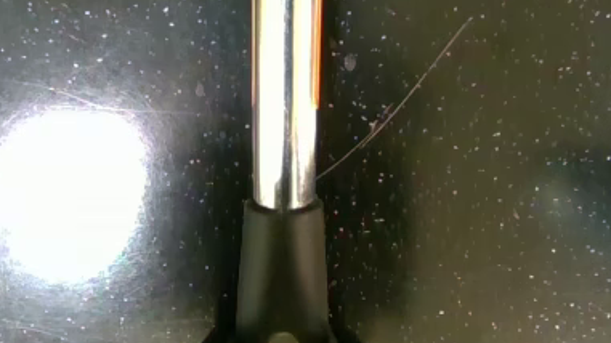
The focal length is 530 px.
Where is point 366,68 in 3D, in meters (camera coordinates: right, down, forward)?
(0.010, -0.017, 0.087)

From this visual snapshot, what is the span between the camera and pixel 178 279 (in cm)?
9.4

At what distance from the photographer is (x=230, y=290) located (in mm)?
95

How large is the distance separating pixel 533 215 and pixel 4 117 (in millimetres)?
93

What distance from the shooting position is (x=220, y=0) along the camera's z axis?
0.272 ft

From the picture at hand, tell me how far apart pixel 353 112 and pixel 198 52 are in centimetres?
2.7

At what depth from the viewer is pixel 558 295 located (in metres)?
0.100

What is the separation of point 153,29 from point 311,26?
25 millimetres

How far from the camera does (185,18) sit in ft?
0.273

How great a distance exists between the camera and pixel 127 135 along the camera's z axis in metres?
0.087

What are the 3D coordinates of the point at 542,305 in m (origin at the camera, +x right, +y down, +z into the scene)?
(0.044, 0.025, 0.100)

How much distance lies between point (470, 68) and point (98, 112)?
0.062 m

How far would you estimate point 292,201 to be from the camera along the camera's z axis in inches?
3.40

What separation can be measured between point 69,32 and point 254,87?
0.031 m

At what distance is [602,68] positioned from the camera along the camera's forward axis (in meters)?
0.090

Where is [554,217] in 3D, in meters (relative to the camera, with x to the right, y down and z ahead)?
(0.044, 0.008, 0.096)

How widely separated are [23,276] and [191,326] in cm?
3.2

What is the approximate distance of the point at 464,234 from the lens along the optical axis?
0.095m
